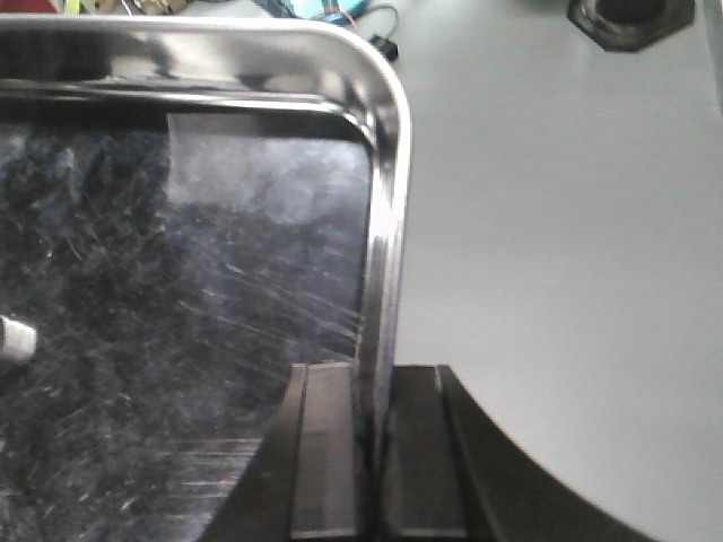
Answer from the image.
Question: Is the surface at <305, 269> located more distant from the camera compared to the surface at <542, 418>? Format: JSON
Answer: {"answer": false}

Question: what depth is the surface at <32, 287> at
Answer in cm. Format: JSON
Answer: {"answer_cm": 19.2}

Question: Tell me the distance between the camera and the surface at <506, 307>. Answer in cm. Format: JSON
Answer: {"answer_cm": 126.5}

Question: Depth to the surface at <250, 22>, please. Answer in cm. Format: JSON
Answer: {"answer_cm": 16.7}

Question: what depth is the surface at <594, 259> at
Answer in cm. Format: JSON
Answer: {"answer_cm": 101.4}

Question: How far back from the lens is the surface at <572, 306> in cm? Format: JSON
Answer: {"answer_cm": 125.4}

